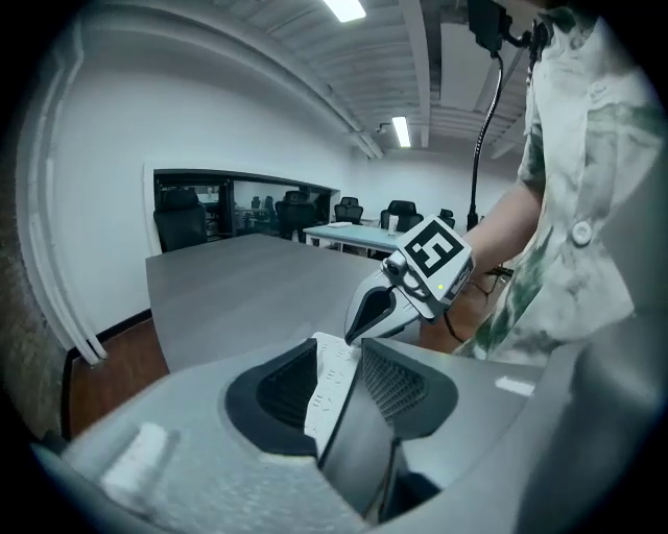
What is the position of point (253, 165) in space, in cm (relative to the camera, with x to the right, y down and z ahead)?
(-94.4, -113.8, 153.2)

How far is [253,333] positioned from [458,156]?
13.976ft

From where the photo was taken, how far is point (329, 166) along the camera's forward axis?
2759 millimetres

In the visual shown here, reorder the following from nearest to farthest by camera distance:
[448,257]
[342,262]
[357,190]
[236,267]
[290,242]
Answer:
[448,257]
[236,267]
[342,262]
[290,242]
[357,190]

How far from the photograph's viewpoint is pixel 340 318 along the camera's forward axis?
1.117 ft

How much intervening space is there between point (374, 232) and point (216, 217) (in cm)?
179.2

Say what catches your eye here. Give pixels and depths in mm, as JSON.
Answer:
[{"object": "strip", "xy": [326, 388], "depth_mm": 168}]

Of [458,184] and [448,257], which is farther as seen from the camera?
[458,184]

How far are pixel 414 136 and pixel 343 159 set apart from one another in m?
1.663

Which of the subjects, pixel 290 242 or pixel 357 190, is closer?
pixel 290 242

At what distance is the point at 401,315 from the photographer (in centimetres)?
17.9

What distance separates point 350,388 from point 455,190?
3.968 meters

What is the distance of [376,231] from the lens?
1518mm

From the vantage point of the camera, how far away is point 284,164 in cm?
189.9

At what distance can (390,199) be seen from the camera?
133.75 inches

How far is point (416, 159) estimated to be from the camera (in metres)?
2.878

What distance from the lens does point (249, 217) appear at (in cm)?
188.7

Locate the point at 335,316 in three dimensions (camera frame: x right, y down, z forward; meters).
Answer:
(0.002, 0.121, 0.345)
